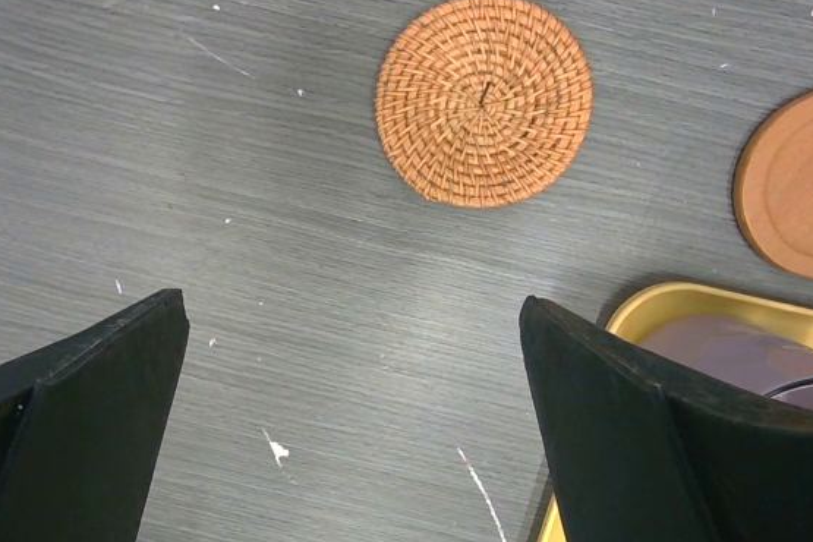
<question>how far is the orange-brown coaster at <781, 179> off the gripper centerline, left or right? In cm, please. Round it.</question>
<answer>20 cm to the right</answer>
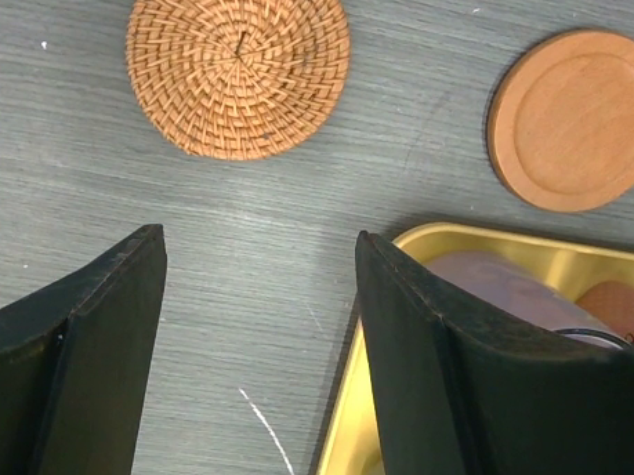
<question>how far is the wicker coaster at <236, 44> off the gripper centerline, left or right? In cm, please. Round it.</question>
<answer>1 cm to the left</answer>
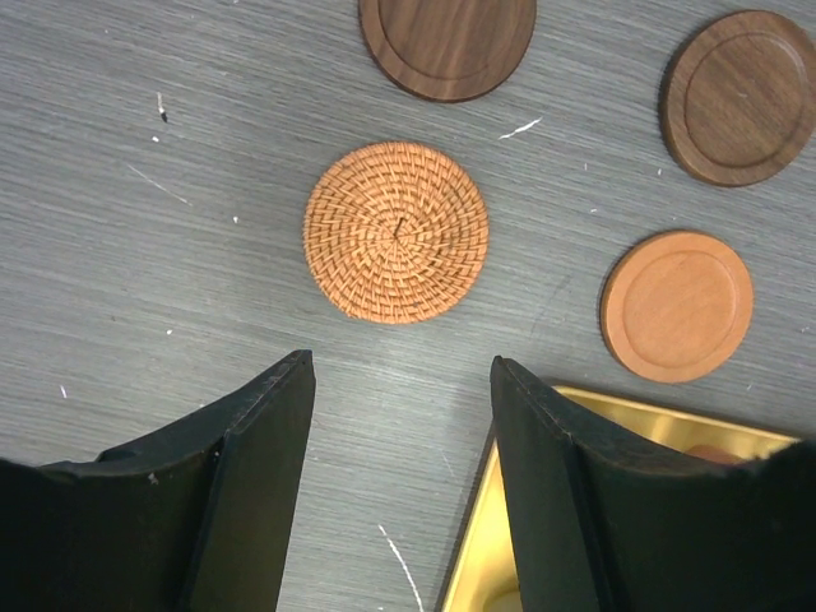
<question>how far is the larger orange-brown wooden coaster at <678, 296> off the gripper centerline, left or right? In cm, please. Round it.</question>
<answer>16 cm to the right</answer>
